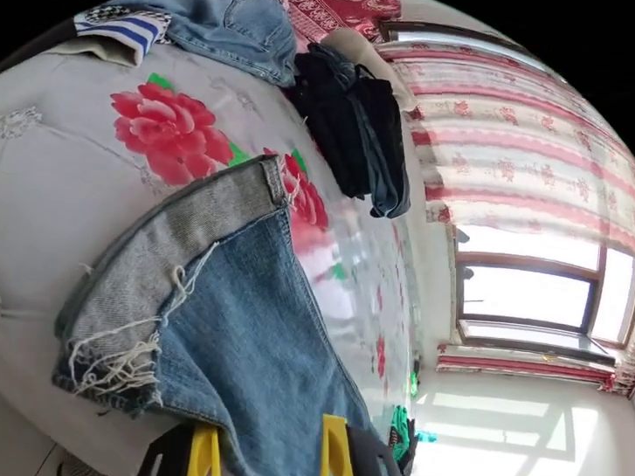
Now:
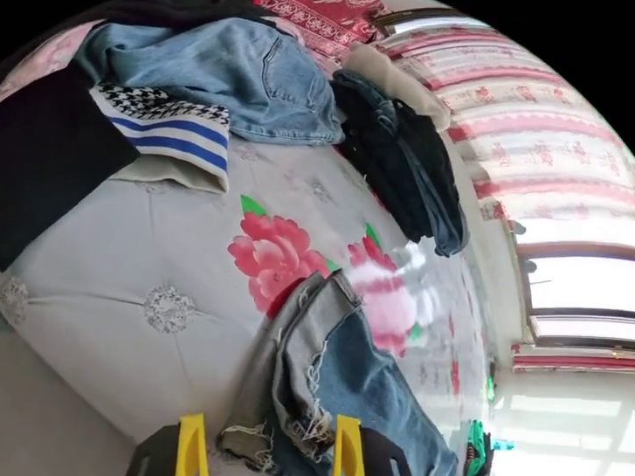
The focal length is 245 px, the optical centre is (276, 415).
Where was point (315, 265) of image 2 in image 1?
[215, 140]
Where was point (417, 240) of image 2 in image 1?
[353, 196]
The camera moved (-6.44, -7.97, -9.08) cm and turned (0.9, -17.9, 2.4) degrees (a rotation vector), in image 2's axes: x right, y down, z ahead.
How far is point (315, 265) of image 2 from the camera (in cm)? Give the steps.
Same point in image 1: (215, 140)
Lens distortion: too large to triangulate
Depth by eye ≈ 23.5 cm
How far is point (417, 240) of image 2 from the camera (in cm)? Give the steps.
Same point in image 1: (353, 196)
Lens distortion: too large to triangulate
Depth by eye ≈ 41.4 cm
